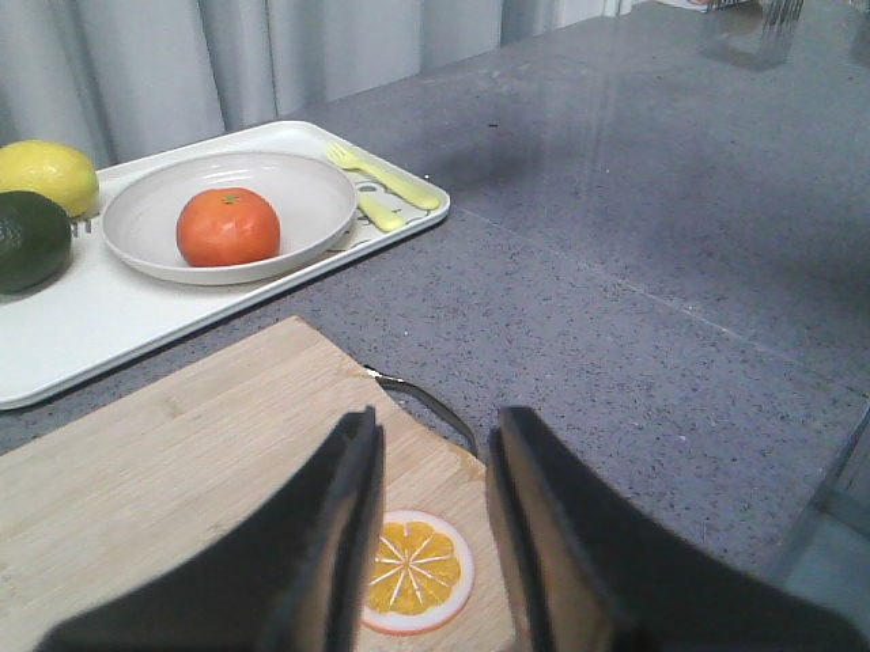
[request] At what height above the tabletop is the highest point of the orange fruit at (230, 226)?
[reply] It reaches 6.3 cm.
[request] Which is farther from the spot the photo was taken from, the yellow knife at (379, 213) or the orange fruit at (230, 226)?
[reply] It would be the yellow knife.
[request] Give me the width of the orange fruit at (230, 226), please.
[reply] About 6.8 cm, judging by the image.
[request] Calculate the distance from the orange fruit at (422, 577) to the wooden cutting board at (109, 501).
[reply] I'd say 15.6 cm.
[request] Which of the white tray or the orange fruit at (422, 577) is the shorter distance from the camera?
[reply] Pretty sure it's the orange fruit.
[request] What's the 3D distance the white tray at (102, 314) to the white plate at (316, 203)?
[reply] It's about 20.2 cm.
